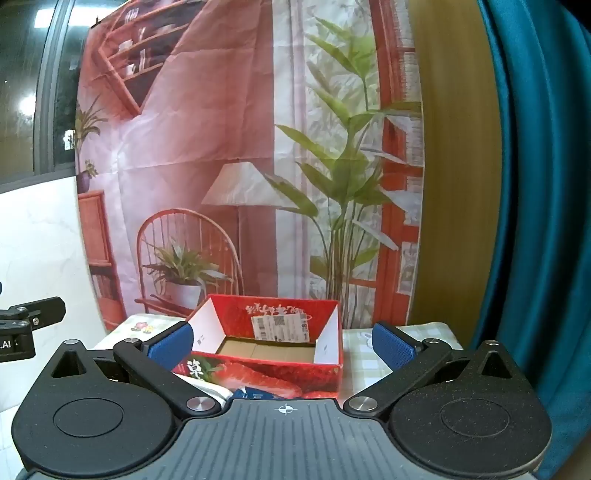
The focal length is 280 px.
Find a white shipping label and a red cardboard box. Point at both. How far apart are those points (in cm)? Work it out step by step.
White shipping label: pixel (290, 327), depth ≈ 62.2 cm
Red cardboard box: pixel (284, 375), depth ≈ 40.0 cm
Gap in the image plane ≈ 2.7 cm
Depth gap = 62.2 - 40.0 = 22.2 cm
Straight-line distance = √(gap in the image plane² + depth gap²) = √(2.7² + 22.2²) = 22.4 cm
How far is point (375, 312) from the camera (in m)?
0.748
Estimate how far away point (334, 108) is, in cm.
61.7
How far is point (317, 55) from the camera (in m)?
0.577
